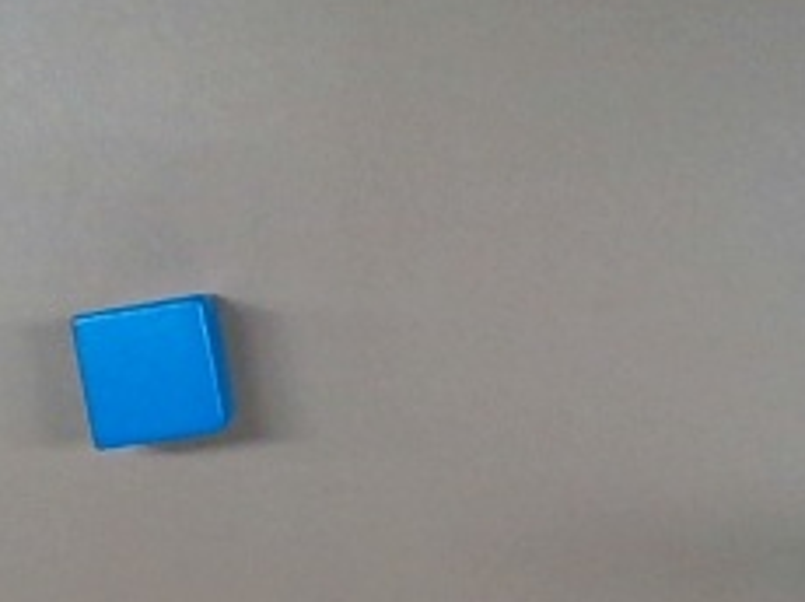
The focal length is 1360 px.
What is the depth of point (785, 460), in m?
0.545
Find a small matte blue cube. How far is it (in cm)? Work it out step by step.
Location: (155, 358)
Endpoints: (81, 386), (226, 360)
Span in the image = √((226 − 81)² + (386 − 360)²) = 147 px
Physical span ≈ 5.3 cm
Depth = focal length × physical span / span in the image = 1360 × 5.3 / 147 = 49.0 cm
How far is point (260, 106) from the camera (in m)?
0.527
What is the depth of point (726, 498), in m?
0.547
